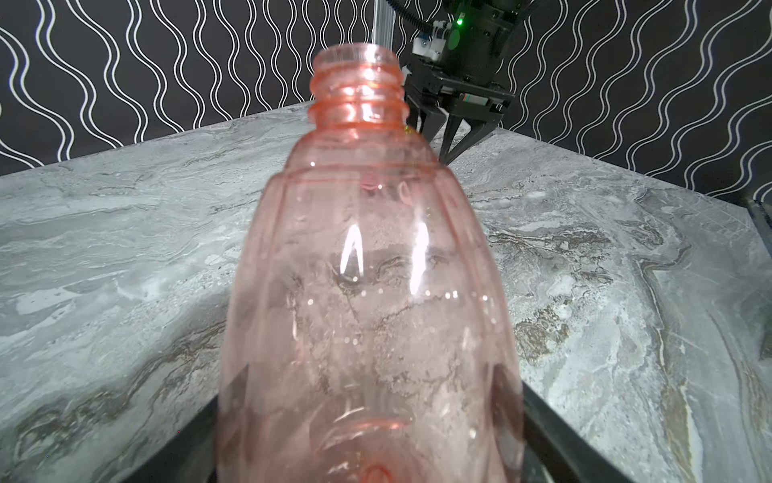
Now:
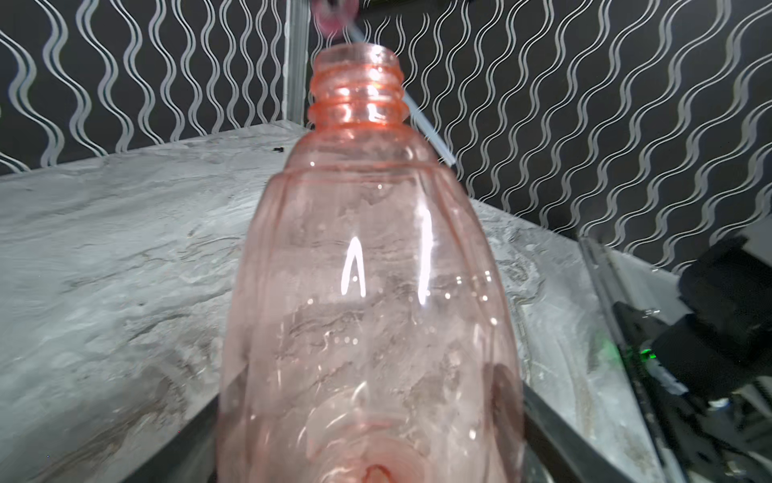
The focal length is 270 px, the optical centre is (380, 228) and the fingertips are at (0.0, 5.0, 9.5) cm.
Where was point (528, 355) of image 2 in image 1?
[661, 324]
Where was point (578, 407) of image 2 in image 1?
[743, 393]
